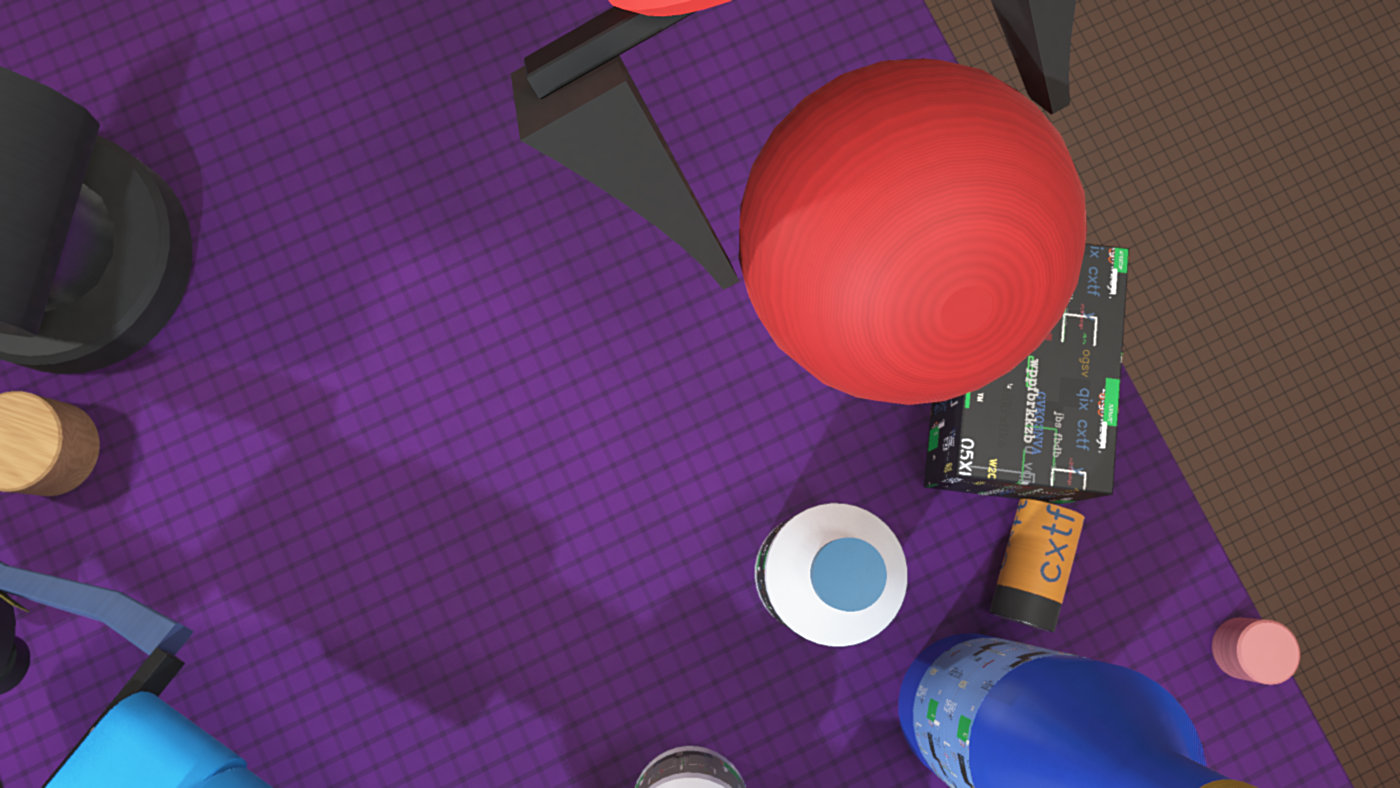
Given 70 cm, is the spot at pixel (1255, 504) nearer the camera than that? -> no
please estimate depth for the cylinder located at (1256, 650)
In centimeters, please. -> The camera is 55.7 cm from the cylinder located at (1256, 650).
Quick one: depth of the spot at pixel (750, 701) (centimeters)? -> That's 58.1 cm.
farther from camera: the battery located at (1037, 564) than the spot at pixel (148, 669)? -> yes
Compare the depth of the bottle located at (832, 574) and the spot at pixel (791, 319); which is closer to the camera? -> The closer one is the spot at pixel (791, 319).
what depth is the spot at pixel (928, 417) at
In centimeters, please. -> Depth: 60.4 cm.
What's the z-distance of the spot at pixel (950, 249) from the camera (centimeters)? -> Close to 23.4 cm.
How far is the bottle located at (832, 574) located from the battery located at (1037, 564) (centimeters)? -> About 15.6 cm.
